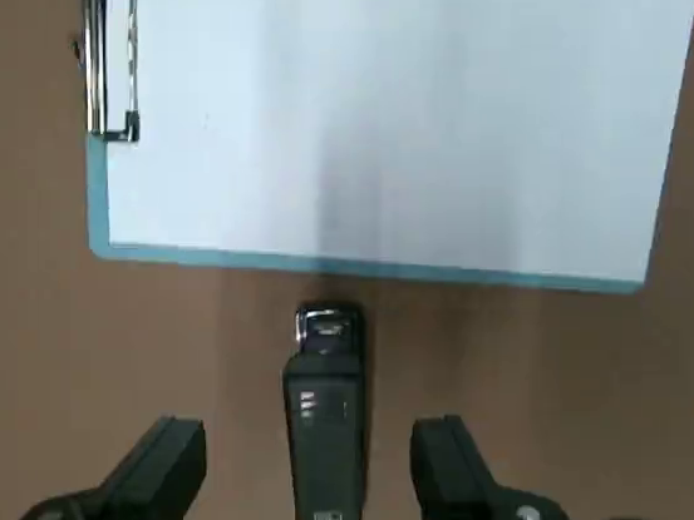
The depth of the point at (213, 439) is 11.2 inches.
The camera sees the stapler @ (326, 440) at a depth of 8.1 inches.
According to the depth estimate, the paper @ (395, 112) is 10.0 inches from the camera.
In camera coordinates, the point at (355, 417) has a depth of 8.0 inches.
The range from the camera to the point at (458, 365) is 11.0 inches.
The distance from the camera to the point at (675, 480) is 11.4 inches.
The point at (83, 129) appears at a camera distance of 10.2 inches.
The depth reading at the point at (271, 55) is 9.8 inches.
